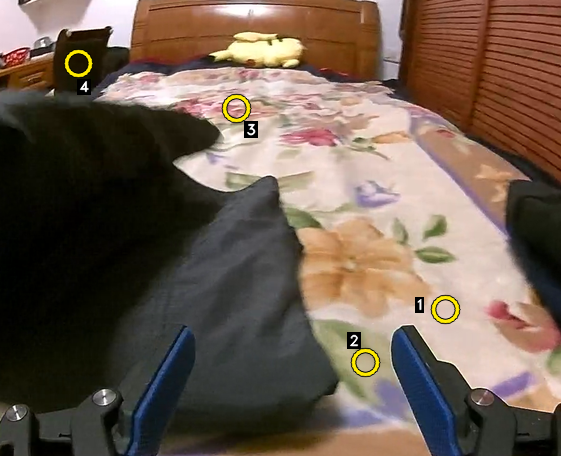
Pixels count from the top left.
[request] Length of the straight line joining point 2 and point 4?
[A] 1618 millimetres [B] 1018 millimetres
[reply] [A] 1618 millimetres
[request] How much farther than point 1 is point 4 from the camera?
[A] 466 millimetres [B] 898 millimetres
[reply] [B] 898 millimetres
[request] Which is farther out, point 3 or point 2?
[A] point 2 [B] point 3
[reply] [B] point 3
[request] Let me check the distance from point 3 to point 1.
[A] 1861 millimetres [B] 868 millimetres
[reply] [B] 868 millimetres
